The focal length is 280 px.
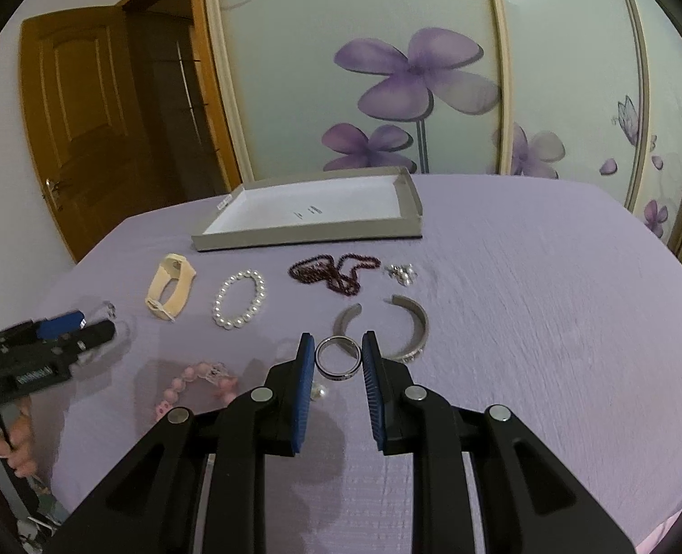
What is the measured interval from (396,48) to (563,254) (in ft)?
2.206

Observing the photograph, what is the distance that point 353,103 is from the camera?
2.205 ft

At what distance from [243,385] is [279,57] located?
808 millimetres

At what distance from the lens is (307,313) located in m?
0.236

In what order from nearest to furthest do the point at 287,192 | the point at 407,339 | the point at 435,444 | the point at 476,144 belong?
the point at 435,444 < the point at 407,339 < the point at 287,192 < the point at 476,144

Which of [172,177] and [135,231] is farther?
[172,177]

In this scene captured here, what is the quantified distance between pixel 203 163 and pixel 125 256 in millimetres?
2204

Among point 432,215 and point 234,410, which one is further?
point 432,215

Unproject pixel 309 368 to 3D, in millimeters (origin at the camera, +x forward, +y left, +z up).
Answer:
(100, 12, -35)

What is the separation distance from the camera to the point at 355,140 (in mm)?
743

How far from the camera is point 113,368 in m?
0.198

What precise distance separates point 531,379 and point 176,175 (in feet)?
7.379

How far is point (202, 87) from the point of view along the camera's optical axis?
79.17 inches

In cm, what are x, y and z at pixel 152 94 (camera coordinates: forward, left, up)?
(129.4, 132.8, 127.2)

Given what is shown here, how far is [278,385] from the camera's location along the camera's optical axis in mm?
86

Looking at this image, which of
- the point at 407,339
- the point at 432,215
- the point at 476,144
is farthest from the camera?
the point at 476,144

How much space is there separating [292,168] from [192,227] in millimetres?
479

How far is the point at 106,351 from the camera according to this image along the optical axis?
21.7 cm

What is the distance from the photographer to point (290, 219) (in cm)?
37.8

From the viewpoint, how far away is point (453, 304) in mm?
222

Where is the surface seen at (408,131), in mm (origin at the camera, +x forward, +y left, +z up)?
(711, -197, 419)

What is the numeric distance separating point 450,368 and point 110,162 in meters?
1.741

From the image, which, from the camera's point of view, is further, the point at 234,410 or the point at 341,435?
the point at 341,435
